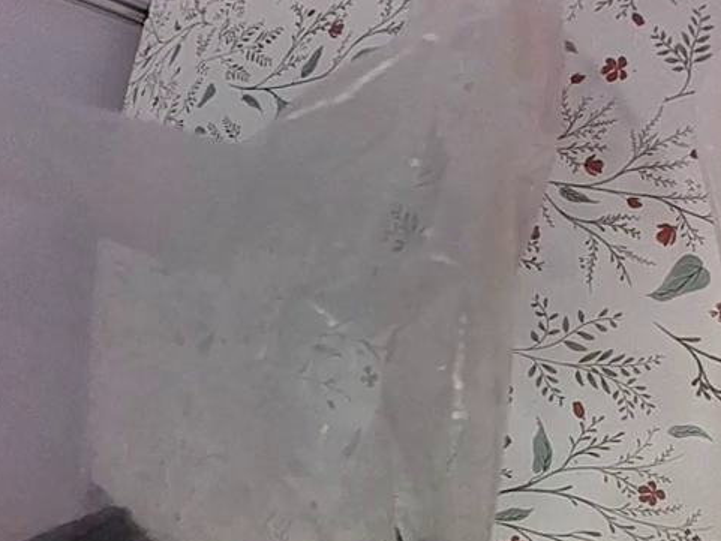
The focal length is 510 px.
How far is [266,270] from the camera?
1.162 feet

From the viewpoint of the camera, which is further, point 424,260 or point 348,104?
point 348,104

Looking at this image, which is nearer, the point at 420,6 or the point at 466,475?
the point at 466,475

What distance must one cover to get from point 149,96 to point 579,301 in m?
0.552

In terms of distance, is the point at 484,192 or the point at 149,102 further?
the point at 149,102

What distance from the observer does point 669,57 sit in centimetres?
23.2

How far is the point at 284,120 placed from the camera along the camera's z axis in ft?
1.300

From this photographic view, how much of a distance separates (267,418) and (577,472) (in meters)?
0.199

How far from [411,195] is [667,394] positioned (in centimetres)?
20.4

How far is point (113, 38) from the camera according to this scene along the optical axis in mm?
654

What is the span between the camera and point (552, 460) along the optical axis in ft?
0.840

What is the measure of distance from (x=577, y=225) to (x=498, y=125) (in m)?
0.083

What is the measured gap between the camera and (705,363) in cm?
21.2

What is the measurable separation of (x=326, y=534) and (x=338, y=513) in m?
0.019

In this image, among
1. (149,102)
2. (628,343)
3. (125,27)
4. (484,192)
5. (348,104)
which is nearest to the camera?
(628,343)

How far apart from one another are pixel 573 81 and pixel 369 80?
0.157m

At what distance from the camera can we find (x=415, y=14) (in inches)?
13.42

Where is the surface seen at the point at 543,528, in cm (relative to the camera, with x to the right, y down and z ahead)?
(10.3, 14.7, 25.3)

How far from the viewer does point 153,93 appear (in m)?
0.574

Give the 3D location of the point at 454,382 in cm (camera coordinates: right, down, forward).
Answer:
(5.7, 6.8, 30.1)

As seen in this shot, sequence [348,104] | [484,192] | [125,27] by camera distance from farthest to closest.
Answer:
[125,27] > [348,104] > [484,192]

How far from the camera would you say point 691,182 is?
0.223 m

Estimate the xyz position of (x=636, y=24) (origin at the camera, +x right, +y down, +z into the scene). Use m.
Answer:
(0.157, -0.146, 0.244)
